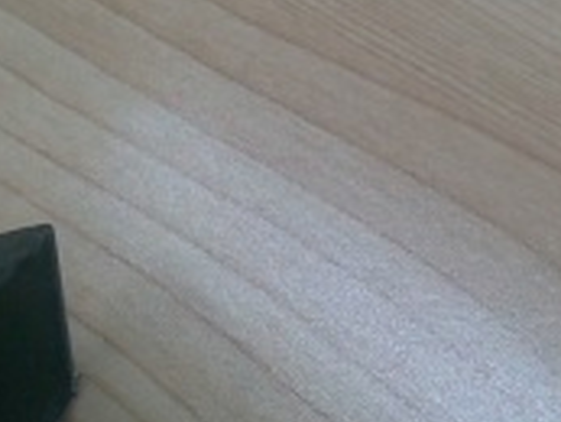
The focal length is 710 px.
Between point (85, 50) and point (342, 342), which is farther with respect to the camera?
point (85, 50)

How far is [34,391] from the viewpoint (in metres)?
0.079

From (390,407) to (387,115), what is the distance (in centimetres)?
4.7

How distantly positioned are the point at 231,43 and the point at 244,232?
1.41 inches

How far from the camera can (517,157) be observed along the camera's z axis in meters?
0.109

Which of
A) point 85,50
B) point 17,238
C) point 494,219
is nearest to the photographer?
point 17,238

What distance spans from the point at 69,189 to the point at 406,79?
0.057 metres

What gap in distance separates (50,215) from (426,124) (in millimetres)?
60

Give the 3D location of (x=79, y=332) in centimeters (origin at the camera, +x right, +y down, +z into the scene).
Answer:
(-2.8, 1.7, 10.3)

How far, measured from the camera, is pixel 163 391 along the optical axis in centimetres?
9.8

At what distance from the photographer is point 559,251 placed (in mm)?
101

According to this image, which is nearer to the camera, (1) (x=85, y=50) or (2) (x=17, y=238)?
(2) (x=17, y=238)

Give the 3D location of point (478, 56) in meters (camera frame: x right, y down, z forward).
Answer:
(0.034, -0.026, 0.118)

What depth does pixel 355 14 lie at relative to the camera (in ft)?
0.407

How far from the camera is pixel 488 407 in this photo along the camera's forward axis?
0.093m

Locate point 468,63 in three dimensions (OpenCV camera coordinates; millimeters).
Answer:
(32, -25, 117)

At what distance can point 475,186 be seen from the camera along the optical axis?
0.107 metres

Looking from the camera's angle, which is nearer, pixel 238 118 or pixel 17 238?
pixel 17 238

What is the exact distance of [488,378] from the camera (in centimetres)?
9.4

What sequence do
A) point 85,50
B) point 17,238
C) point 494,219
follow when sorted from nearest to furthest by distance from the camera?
point 17,238 → point 494,219 → point 85,50

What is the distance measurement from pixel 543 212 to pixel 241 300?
0.155ft

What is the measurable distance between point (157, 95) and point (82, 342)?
0.042 m

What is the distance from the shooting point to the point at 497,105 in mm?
113
